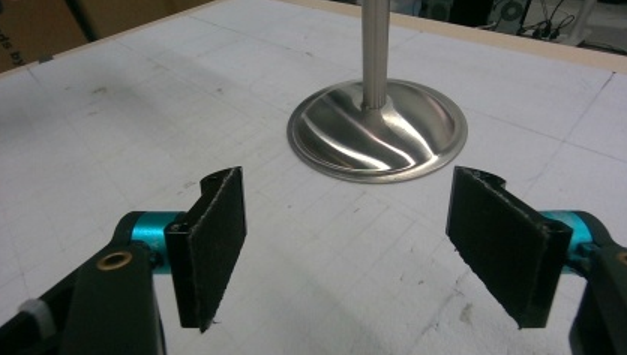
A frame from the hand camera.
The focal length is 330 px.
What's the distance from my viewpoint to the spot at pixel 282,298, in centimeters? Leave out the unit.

17.0

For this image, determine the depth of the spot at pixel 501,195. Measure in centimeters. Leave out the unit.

8.0

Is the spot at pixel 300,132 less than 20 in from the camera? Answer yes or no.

yes

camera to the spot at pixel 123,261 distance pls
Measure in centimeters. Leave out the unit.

6.2

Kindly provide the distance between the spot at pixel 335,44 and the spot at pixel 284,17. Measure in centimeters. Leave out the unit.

15.4

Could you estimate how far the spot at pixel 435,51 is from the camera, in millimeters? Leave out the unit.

362

